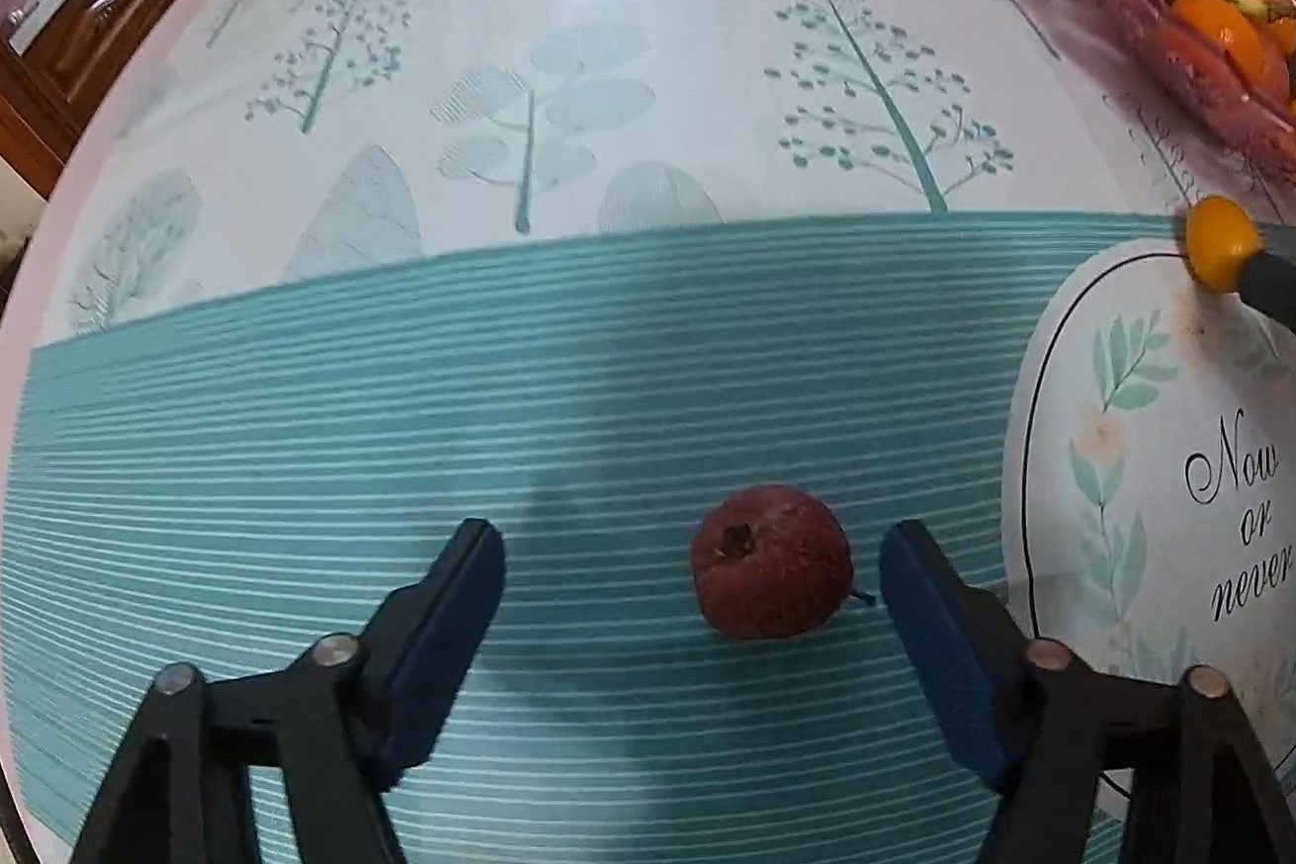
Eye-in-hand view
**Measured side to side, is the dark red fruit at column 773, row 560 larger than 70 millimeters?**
No.

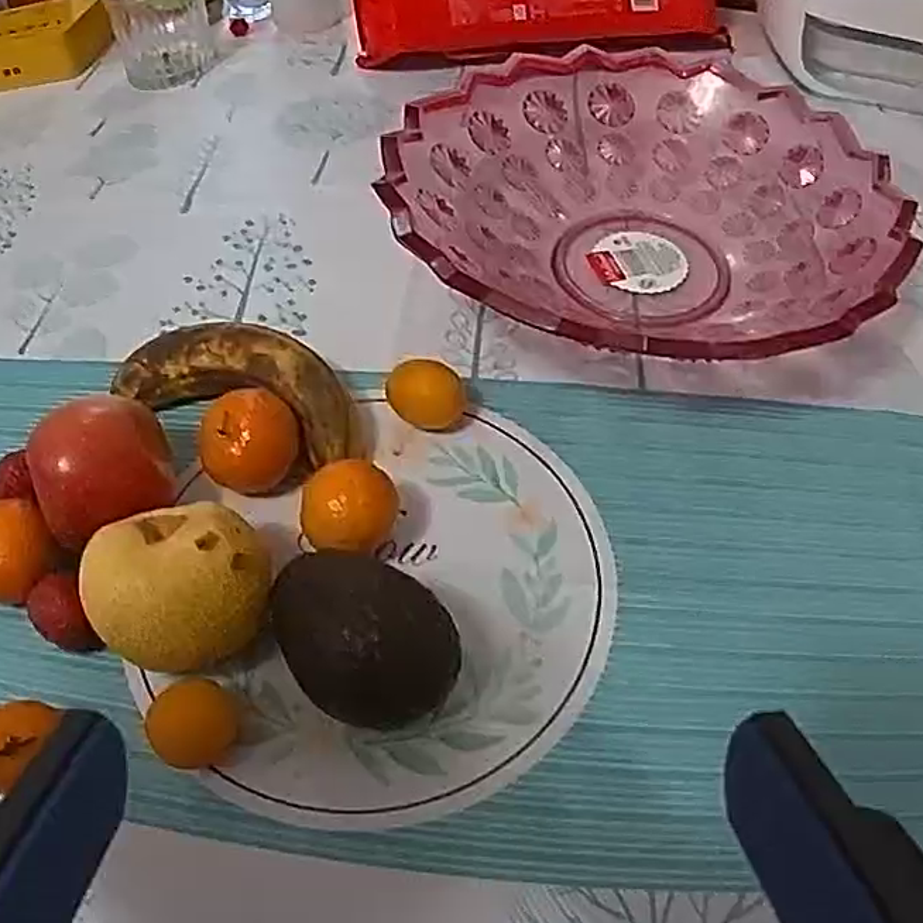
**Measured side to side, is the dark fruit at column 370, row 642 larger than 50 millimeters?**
Yes.

